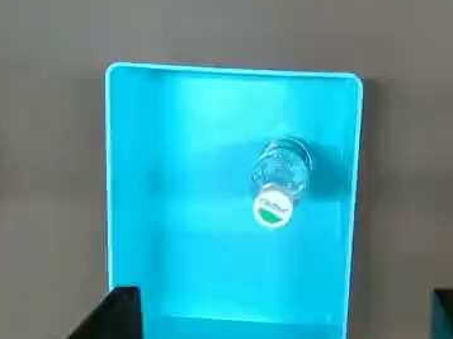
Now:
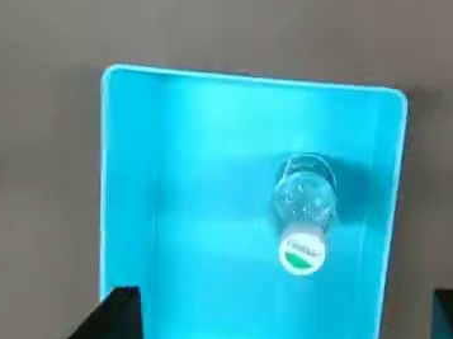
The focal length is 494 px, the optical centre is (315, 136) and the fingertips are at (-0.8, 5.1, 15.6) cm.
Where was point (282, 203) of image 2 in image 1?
[259, 174]
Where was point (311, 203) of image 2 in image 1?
[286, 177]
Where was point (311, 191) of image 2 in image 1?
[286, 165]
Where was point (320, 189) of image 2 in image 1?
[294, 164]
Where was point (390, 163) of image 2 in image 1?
[352, 140]
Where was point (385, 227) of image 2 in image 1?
[350, 199]
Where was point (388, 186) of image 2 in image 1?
[351, 159]
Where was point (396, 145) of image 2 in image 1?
[355, 123]
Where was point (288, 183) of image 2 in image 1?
[266, 159]
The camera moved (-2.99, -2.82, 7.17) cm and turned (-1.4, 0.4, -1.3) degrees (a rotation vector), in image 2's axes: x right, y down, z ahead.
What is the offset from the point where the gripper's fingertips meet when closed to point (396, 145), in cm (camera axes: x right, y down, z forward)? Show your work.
In image 1: (355, 123)
Lens distortion: small
Corrected for the turn = (355, 123) rotated by (1.4, -0.4, 1.3) degrees = (352, 112)
Shift in x = 352 - 396 = -44 px
Pixels from centre = 352 - 315 = 37 px
Depth = (focal length * move right - pixels from centre * move ahead) / shift = (494 * (-2.99) - 37 * 7.17) / (-44) = (-1477.06 - 265.29) / (-44) = -1742.35 / (-44) = 39.6 cm
Right of the camera = (x - centre x) * depth / focal length = (396 - 315) * 39.6 / 494 = 6.5 cm
Down from the camera = (y - centre y) * depth / focal length = (145 - 136) * 39.6 / 494 = 0.7 cm
Offset = (right, down, depth) - fingertips = (6.5, 0.7, 39.6) - (-0.8, 5.1, 15.6) = (7.3, -4.4, 24.0) cm
Is that point where the fingertips would close? no
